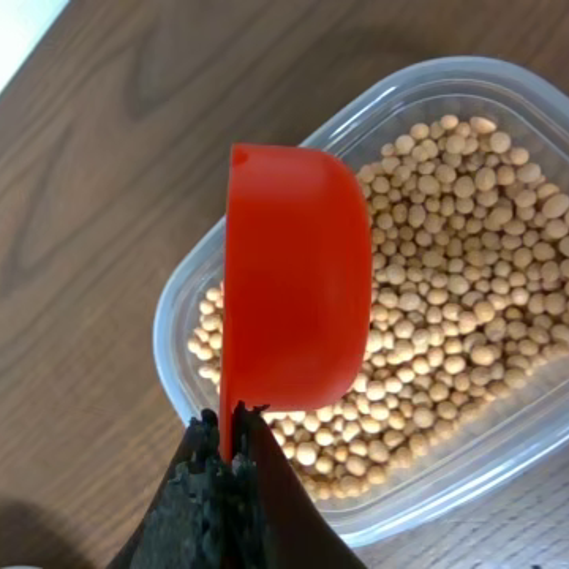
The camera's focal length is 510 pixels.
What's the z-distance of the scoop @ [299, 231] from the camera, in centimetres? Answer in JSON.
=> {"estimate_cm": 9.5}
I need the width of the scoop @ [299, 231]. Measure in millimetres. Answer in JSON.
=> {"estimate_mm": 28}
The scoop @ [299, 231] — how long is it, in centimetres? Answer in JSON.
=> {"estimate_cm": 5.3}
